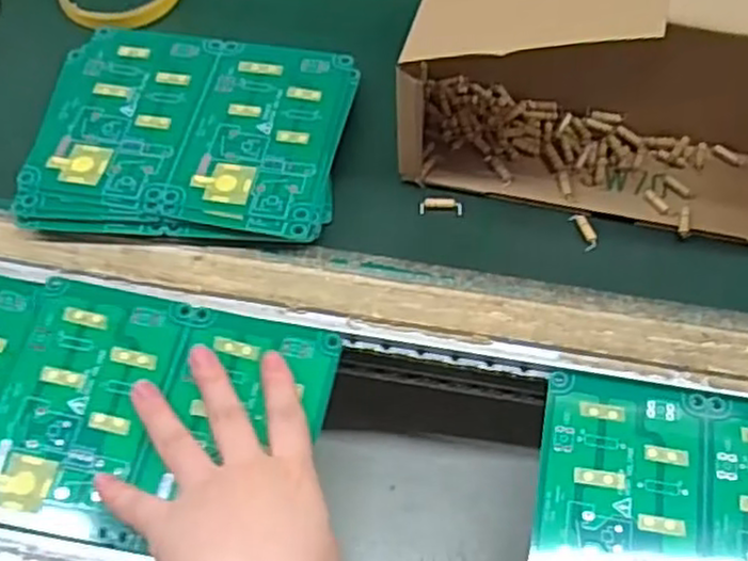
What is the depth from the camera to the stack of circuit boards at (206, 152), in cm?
45.7
